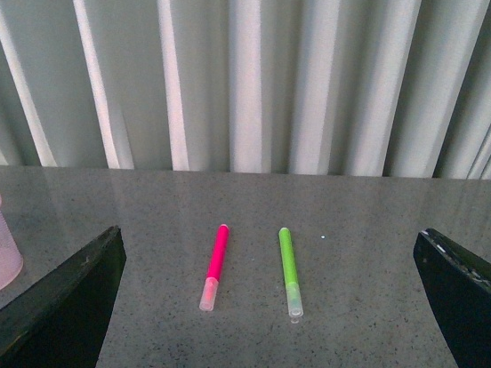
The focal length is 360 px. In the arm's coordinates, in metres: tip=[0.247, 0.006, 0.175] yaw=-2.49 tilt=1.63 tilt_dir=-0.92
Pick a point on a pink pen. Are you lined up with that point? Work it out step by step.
Pink pen: at (213, 276)
Where the gripper would land if lowered straight down: below the image
Error right in the image: about -0.039 m
Error up in the image: about 0.232 m
Image right, in the arm's axes = (cos(yaw), sin(yaw)) = (cos(-2.49), sin(-2.49)) = (-0.795, -0.606)
Image up, in the arm's axes = (-sin(yaw), cos(yaw)) = (0.606, -0.795)
Move = error right * image right + error up * image up = -0.039 * (-0.795, -0.606) + 0.232 * (0.606, -0.795) = (0.172, -0.161) m
New position = tip + move = (0.247, 0.006) + (0.172, -0.161) = (0.419, -0.155) m
Length of the move = sqrt(0.172^2 + (-0.161)^2) = 0.236 m
Lined up (within 0.02 m)? 0.236 >= 0.02, so no
